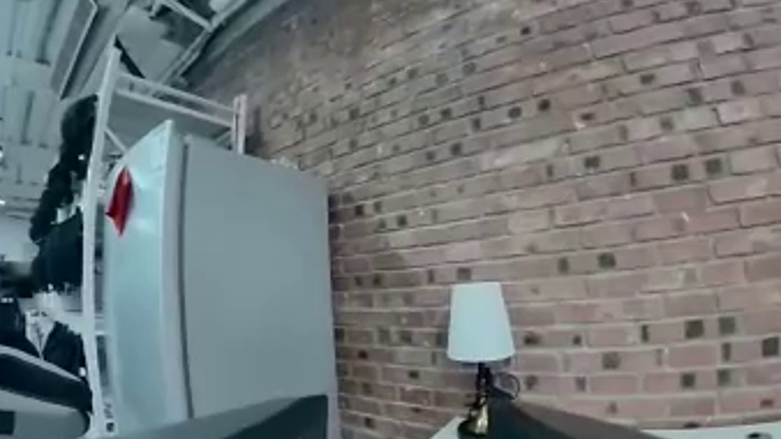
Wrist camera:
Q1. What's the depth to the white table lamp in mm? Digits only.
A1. 738

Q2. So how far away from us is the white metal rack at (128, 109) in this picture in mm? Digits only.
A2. 1122

